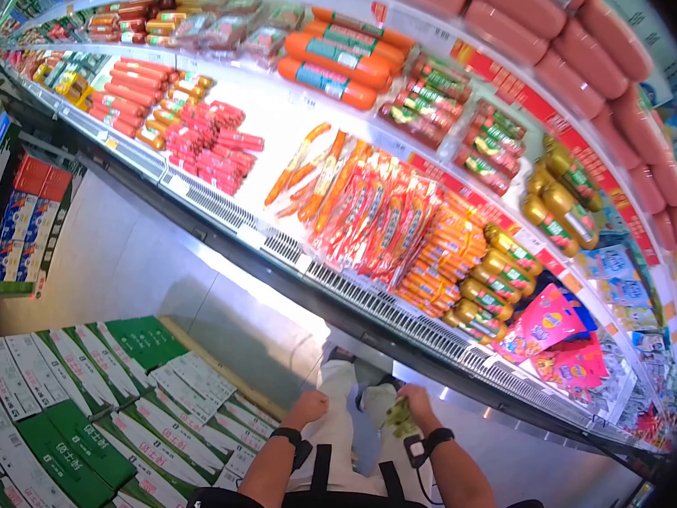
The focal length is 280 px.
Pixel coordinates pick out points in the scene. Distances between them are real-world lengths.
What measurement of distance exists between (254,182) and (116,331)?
771 millimetres

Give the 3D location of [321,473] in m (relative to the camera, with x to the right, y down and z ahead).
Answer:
(-0.021, 0.438, 0.418)

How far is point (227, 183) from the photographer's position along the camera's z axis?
0.76 metres

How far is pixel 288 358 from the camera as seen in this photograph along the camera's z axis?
3.786 feet

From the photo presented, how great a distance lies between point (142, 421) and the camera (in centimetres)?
53.9

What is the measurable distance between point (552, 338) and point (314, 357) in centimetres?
99.5

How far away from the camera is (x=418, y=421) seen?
49.4 centimetres

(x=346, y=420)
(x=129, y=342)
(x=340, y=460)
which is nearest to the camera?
(x=340, y=460)

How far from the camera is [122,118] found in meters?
0.80

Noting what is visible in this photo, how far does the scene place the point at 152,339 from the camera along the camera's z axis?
0.89 m

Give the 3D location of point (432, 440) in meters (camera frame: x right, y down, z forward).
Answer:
(0.196, 0.365, 0.427)

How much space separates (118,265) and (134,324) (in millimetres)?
607

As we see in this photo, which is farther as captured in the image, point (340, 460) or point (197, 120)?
point (197, 120)

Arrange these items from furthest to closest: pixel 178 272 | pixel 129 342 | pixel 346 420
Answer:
pixel 178 272 > pixel 129 342 > pixel 346 420

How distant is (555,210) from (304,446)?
2.364 feet

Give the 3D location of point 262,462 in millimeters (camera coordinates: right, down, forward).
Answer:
(-110, 337, 333)

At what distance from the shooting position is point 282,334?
1.16 meters

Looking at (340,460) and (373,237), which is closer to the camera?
(340,460)

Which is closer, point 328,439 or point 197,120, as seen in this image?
point 328,439

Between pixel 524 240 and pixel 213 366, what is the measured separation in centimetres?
123.9

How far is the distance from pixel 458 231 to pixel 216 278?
39.15 inches

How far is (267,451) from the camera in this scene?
0.37 meters

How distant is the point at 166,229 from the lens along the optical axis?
114.8cm
